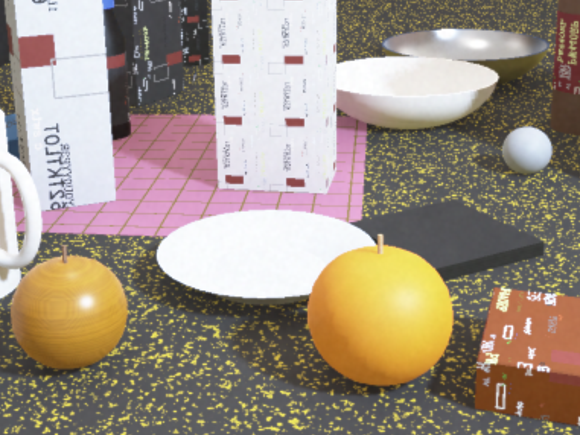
Give me the range from the camera to pixel (576,323).
Answer: 52.2 cm
What distance separates the box near (148,11) from the camera?
Answer: 104.6 cm
What distance is there between the box near (148,11) and the bowl near (411,82)?
Answer: 30.1 cm
